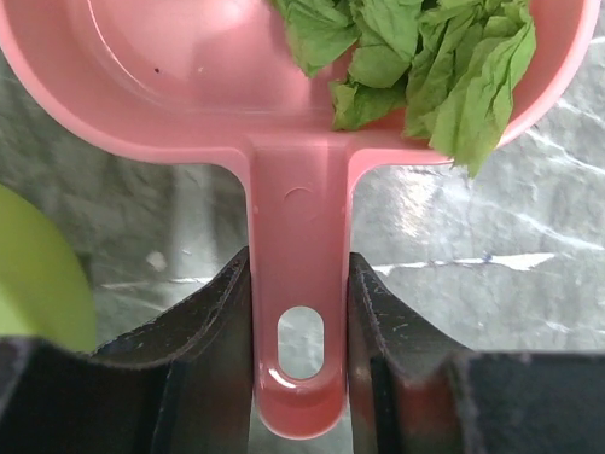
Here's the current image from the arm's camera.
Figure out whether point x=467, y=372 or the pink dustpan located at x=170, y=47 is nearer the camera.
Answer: That's point x=467, y=372.
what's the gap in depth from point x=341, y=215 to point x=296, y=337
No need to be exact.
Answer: Something like 69 mm.
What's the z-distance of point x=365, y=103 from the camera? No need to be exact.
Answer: The camera is 128 mm from point x=365, y=103.
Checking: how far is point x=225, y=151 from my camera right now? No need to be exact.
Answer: It's roughly 112 mm from the lens.
